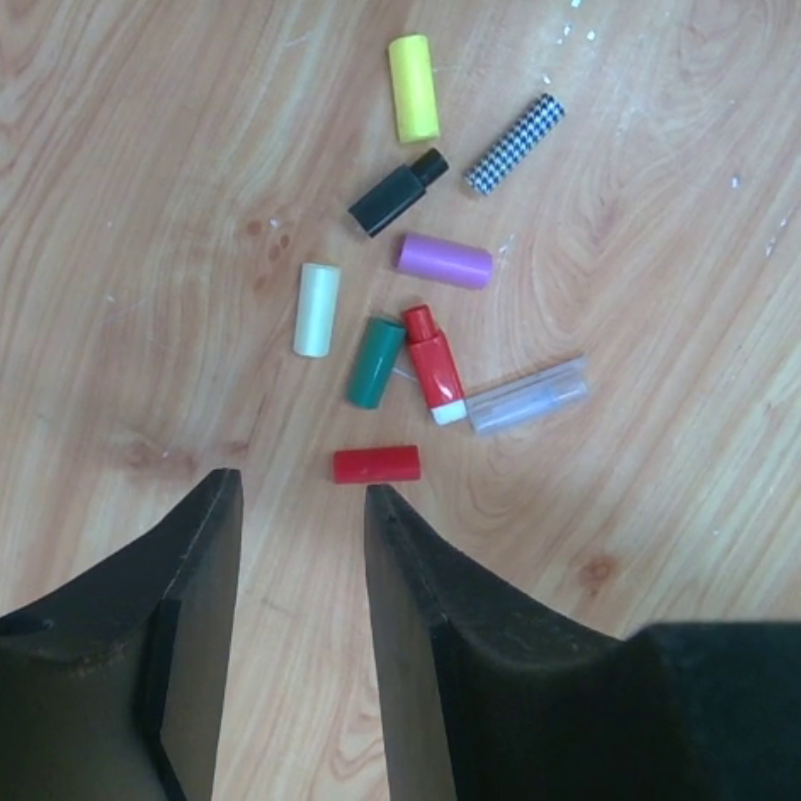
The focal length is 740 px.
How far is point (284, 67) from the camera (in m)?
0.236
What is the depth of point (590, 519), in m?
0.268
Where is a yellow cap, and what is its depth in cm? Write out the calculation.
Position in the image: (412, 87)
Endpoints: (406, 34), (420, 141)
Apparent size = √((420 - 406)² + (141 - 34)²) = 108 px
Actual size ≈ 3.2 cm
Depth = focal length × actual size / apparent size = 740 × 3.2 / 108 = 21.9 cm
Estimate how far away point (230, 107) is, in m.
0.240
